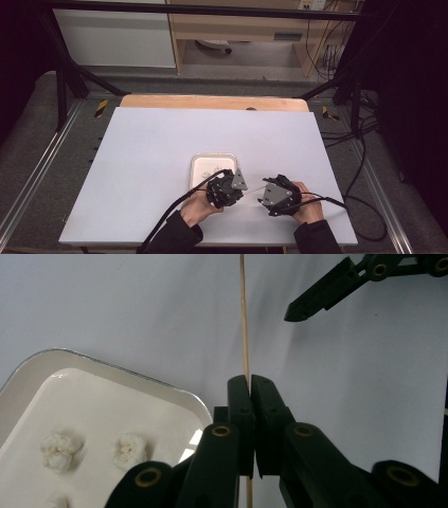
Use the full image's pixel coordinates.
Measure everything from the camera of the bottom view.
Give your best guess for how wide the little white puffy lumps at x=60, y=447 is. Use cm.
approx. 2.2 cm

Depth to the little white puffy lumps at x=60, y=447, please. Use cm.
approx. 14.4 cm

